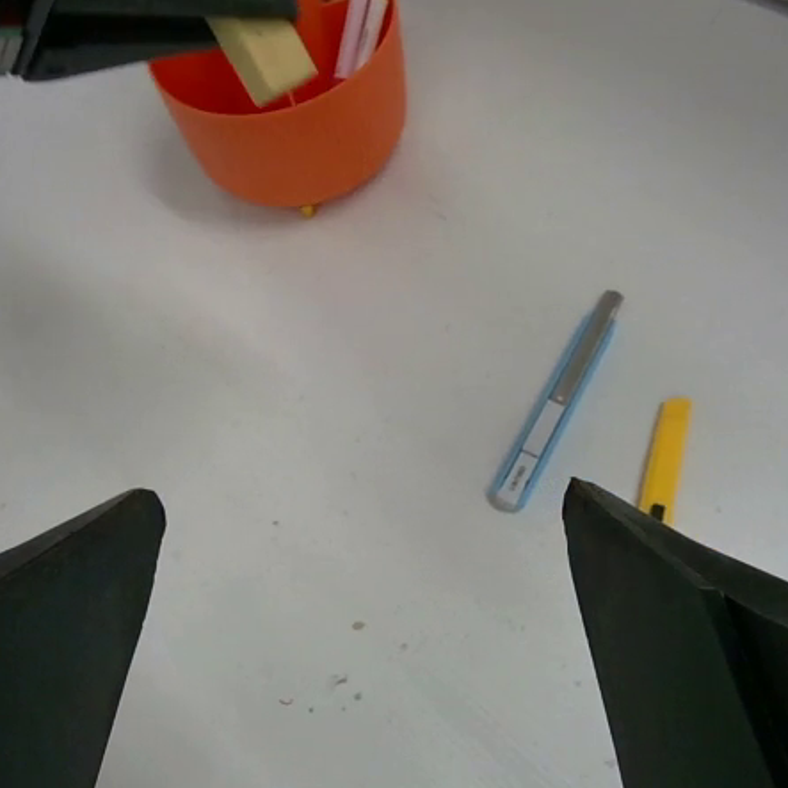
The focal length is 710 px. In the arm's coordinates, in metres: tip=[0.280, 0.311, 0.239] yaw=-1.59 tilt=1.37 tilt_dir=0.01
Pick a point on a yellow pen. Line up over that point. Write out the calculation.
Yellow pen: pixel (669, 442)
Going straight down, the gripper lands at: (435, 658)
Gap right in the picture ~ 0.125 m
Gap up in the picture ~ 0.100 m
Picture right, in the arm's axes = (cos(yaw), sin(yaw)) = (cos(-1.59), sin(-1.59)) = (-0.019, -1.000)
Picture up, in the arm's axes = (-sin(yaw), cos(yaw)) = (1.000, -0.019)
Move = gap right * picture right + gap up * picture up = 0.125 * (-0.019, -1.000) + 0.100 * (1.000, -0.019) = (0.098, -0.127) m
New position = tip + move = (0.280, 0.311) + (0.098, -0.127) = (0.378, 0.184) m
Length of the move = sqrt(0.098**2 + (-0.127)**2) = 0.160 m
Lined up already (within 0.02 m)? 0.160 >= 0.02, so no
